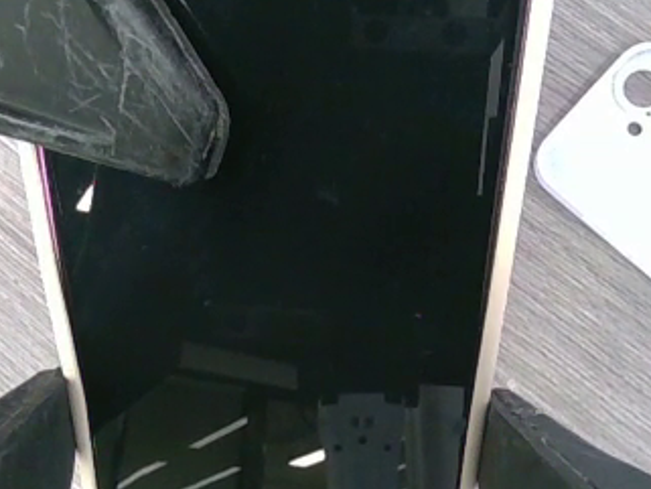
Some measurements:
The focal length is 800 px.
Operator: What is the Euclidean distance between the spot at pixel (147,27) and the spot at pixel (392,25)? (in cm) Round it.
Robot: My estimate is 4 cm.
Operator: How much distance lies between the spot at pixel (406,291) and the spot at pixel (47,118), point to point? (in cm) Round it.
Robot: roughly 6 cm
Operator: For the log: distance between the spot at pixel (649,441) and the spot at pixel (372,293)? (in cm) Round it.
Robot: I'd say 24 cm.
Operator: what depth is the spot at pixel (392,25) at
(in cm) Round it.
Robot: Roughly 12 cm.
